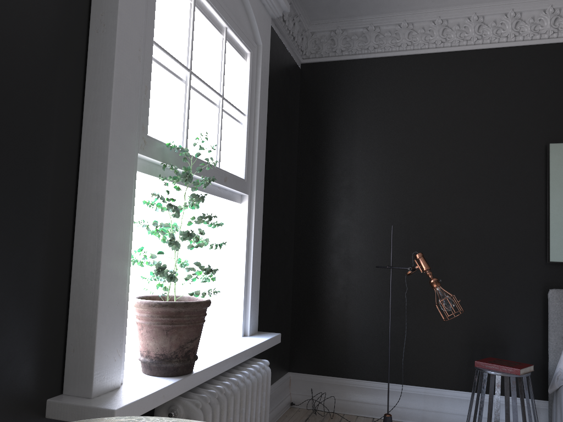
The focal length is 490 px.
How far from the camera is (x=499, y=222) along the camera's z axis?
14.6 feet

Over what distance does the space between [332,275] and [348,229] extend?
484 mm

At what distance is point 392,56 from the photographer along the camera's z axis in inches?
192

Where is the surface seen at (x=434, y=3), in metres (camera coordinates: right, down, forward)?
(1.44, -2.04, 4.58)

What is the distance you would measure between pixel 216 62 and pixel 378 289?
8.98 ft

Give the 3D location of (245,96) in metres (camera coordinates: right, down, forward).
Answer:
(-0.25, -0.87, 3.42)

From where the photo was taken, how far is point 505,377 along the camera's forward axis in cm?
400

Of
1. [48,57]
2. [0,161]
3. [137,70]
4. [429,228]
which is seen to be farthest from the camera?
[429,228]

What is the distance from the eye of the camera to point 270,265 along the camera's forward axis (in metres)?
4.28

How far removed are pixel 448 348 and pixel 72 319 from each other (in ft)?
11.8

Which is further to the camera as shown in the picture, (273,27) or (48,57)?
(273,27)

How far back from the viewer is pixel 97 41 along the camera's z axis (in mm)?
1961

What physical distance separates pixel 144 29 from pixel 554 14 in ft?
12.9

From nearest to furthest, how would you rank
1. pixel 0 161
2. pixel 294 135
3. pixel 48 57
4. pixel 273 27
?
pixel 0 161, pixel 48 57, pixel 273 27, pixel 294 135

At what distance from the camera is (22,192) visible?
1.67m

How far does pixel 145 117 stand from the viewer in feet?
7.20

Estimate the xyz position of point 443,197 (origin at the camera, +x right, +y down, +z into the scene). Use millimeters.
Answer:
(1537, -220, 4613)

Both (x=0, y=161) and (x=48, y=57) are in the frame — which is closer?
(x=0, y=161)

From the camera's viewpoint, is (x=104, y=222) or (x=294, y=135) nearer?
(x=104, y=222)

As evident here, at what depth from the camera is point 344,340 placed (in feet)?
15.7

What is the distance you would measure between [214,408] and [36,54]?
169 centimetres

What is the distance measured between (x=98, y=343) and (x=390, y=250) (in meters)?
3.36

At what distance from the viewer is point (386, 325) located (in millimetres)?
4668
